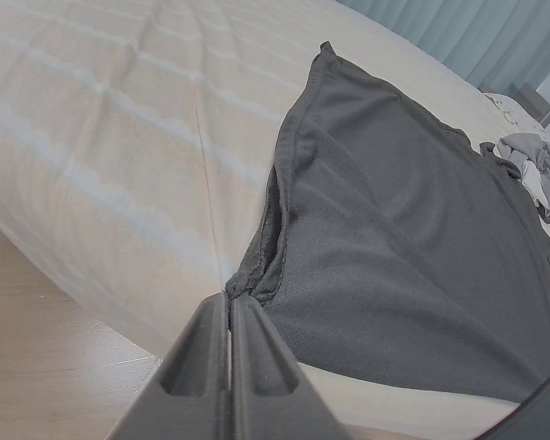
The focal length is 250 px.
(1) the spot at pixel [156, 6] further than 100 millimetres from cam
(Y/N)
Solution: Y.
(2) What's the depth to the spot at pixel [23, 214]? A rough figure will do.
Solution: 12 centimetres.
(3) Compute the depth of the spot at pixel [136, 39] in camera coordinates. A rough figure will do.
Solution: 20 centimetres.
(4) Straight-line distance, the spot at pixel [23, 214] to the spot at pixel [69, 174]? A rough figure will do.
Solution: 5 centimetres.
